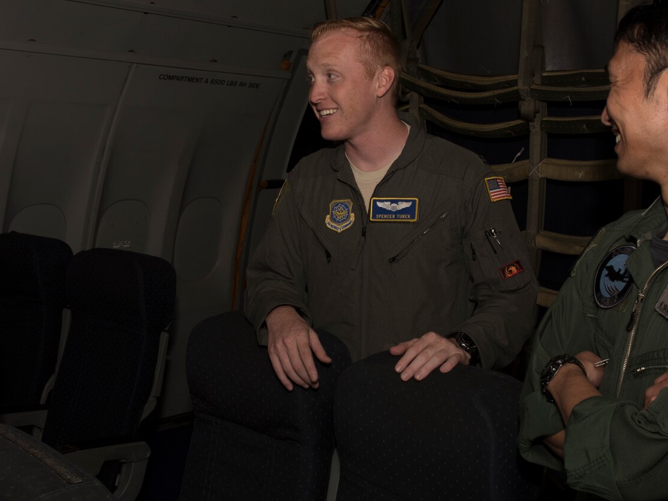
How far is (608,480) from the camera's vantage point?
1549 mm

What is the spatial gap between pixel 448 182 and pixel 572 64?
7.52 ft

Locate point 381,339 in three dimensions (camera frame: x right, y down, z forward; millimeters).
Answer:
(141, 265, 2766)

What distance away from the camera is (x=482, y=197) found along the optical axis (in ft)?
9.04

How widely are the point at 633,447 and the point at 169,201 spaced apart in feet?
14.7

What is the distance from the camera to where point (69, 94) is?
15.8 feet

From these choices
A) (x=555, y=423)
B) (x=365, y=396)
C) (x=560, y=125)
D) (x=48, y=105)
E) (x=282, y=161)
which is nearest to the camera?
(x=555, y=423)

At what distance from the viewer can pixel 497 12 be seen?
4.99 m

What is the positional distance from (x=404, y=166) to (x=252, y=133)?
323 centimetres

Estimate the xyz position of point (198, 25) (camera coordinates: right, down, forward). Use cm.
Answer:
(-73, -122, 500)

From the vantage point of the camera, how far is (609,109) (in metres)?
1.80

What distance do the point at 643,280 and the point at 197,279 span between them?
15.0 ft

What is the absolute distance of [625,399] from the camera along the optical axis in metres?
1.64

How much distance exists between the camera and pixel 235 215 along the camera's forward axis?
6.16 meters

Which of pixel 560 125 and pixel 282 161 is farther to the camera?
pixel 282 161

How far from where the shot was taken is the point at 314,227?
2.85m

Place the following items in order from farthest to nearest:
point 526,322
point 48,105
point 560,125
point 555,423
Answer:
1. point 48,105
2. point 560,125
3. point 526,322
4. point 555,423

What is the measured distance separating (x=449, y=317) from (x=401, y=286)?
0.19m

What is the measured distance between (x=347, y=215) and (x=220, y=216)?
3389 mm

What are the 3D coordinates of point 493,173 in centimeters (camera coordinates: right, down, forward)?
(49, -24, 286)

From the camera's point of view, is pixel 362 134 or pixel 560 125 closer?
pixel 362 134

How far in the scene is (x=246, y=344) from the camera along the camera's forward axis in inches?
102

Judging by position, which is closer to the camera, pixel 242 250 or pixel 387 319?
pixel 387 319
